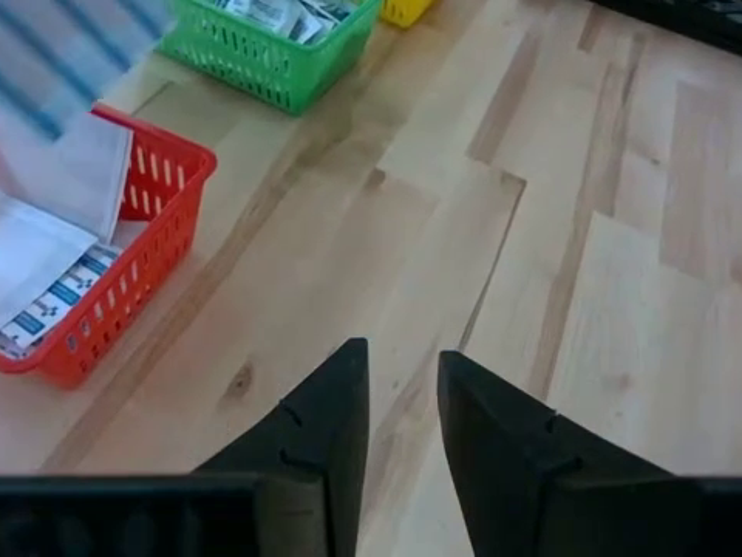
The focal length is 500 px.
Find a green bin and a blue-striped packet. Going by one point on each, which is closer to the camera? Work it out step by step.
Green bin: pixel (286, 71), depth ≈ 28.6 cm
Blue-striped packet: pixel (47, 311), depth ≈ 20.2 cm
Depths: 20.2 < 28.6
Closer: blue-striped packet
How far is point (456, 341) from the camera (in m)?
0.243
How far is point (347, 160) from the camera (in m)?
0.301
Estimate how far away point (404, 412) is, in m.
0.218
